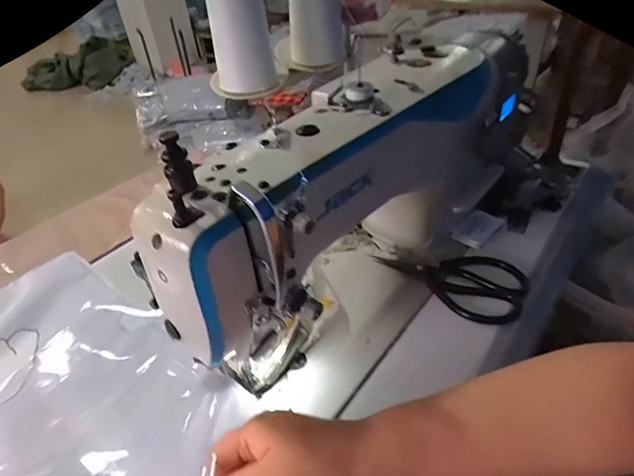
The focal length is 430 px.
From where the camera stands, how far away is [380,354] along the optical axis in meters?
0.45

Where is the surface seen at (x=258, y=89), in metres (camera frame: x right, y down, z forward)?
(-0.089, -0.226, 0.653)

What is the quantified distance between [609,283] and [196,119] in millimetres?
2380

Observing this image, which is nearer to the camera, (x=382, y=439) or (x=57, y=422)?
(x=382, y=439)

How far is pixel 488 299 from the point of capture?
488 millimetres

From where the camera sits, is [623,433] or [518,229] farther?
[518,229]

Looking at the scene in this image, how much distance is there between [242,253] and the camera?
0.29 meters

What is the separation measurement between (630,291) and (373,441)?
0.65 meters

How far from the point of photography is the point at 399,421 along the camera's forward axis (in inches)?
11.68

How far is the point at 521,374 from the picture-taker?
335mm

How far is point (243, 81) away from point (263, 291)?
42.8 cm

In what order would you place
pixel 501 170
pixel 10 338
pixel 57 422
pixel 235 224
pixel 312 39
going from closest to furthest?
pixel 235 224
pixel 57 422
pixel 10 338
pixel 501 170
pixel 312 39

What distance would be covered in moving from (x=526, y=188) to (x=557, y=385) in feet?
1.18

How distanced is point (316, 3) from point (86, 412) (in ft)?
2.08

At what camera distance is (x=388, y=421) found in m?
0.29

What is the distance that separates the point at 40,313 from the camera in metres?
0.49

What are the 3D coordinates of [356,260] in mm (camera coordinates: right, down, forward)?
(52, 29, 558)

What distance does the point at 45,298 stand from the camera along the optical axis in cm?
50.9

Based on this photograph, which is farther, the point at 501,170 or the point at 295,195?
the point at 501,170

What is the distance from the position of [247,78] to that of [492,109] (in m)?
0.35

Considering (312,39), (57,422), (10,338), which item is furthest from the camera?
(312,39)

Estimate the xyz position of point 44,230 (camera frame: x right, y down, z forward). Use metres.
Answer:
(-0.423, -0.011, 0.664)

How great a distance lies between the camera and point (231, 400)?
0.39 m
